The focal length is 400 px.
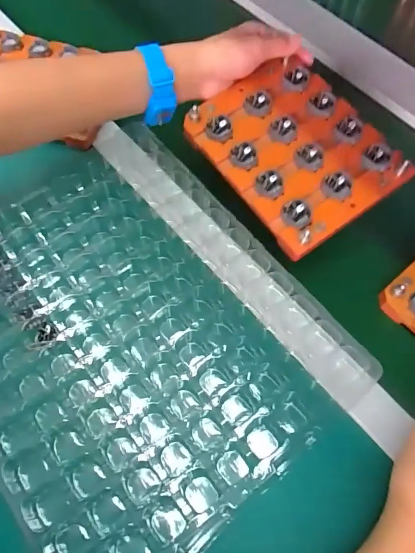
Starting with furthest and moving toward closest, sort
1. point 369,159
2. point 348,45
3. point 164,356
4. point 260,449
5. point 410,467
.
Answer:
point 348,45 > point 369,159 > point 164,356 > point 260,449 > point 410,467

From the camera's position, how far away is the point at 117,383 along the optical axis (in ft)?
1.14

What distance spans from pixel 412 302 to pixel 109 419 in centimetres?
30.6

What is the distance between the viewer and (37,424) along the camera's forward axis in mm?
319

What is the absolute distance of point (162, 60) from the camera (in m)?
0.40

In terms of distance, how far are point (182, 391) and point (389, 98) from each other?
1.566 ft

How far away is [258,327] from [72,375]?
0.583 feet

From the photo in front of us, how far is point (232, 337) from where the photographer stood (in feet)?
1.22

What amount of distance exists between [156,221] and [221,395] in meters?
0.20

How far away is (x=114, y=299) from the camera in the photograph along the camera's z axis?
384 mm

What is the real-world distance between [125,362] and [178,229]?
15.1cm

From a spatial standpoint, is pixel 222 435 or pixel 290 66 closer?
pixel 222 435

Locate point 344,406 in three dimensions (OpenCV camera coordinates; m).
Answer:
(0.120, 0.115, 0.344)

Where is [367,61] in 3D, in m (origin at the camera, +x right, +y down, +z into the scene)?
(0.217, -0.291, 0.578)

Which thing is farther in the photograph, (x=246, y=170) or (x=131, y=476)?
(x=246, y=170)

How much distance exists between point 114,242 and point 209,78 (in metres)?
0.19

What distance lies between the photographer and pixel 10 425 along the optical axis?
0.32 m

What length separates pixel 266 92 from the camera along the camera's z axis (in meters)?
0.43

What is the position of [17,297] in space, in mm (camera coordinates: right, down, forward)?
(-184, 21, 374)

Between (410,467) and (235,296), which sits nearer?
(410,467)

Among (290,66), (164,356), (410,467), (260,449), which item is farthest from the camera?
(290,66)

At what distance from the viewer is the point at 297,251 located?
1.235ft

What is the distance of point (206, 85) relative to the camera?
42.7 centimetres
